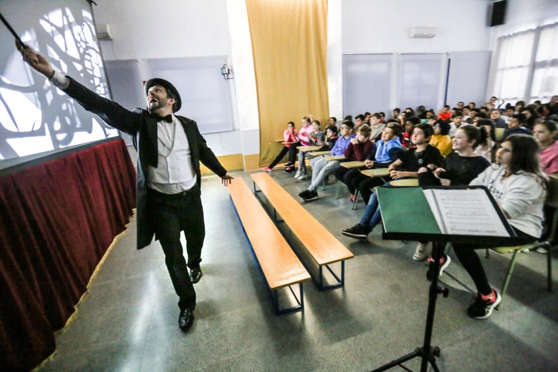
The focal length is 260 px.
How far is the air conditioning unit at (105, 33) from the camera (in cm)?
457.0
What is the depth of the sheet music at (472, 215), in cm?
97.0
